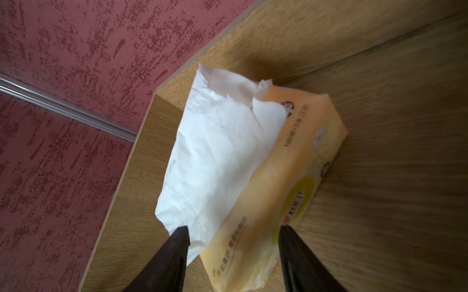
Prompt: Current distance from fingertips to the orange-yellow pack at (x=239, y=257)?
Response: Around 1.0 centimeters.

